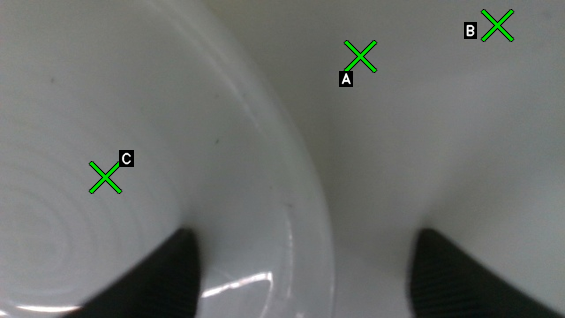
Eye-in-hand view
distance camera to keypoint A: 10 centimetres.
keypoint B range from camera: 9 centimetres.
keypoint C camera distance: 11 centimetres.
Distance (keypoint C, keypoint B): 11 centimetres.
